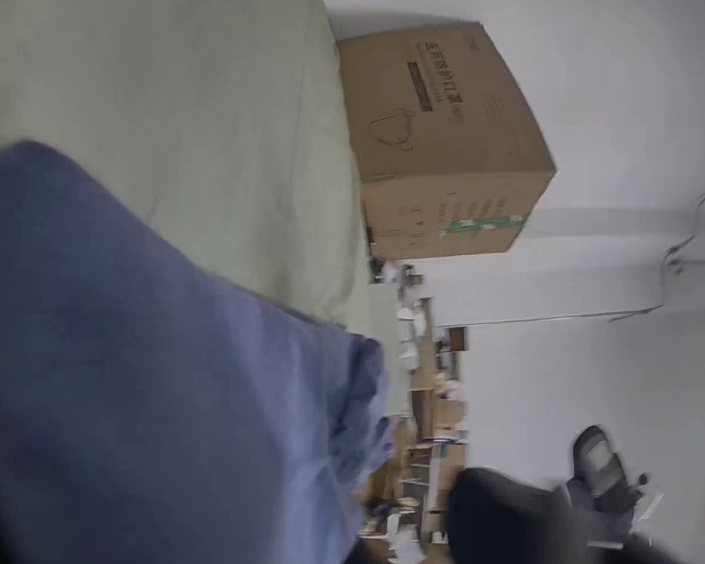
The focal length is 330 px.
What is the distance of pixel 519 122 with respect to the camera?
0.742 metres

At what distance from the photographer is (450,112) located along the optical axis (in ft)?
2.557

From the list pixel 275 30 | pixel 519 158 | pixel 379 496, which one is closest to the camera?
pixel 275 30

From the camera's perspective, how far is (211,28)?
0.435 ft

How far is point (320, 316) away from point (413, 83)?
0.817 metres

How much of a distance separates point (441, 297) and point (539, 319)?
1.042 metres

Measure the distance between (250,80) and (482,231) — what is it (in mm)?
955

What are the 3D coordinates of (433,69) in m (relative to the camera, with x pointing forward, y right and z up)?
(0.834, 0.255, 0.605)

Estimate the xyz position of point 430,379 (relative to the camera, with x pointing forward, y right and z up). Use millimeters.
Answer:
(1817, 451, -537)

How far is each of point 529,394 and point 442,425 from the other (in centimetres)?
115.2

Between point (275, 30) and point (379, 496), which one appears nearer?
point (275, 30)

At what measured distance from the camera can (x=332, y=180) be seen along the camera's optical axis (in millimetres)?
421

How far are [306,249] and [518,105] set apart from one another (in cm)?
81.9

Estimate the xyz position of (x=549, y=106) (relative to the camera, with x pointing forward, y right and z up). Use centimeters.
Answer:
(121.4, 89.4, 77.4)

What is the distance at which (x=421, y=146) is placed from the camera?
76.2 centimetres

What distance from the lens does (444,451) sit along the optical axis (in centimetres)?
274.1

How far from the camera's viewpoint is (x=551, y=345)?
3.008 m

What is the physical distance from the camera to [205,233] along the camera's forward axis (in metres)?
0.124

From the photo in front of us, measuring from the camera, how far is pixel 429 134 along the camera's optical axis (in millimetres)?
768

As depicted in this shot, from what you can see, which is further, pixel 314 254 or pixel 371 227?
pixel 371 227

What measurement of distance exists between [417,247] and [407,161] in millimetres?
415

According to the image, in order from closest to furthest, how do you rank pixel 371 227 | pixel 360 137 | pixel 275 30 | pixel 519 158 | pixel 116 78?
pixel 116 78 < pixel 275 30 < pixel 519 158 < pixel 360 137 < pixel 371 227
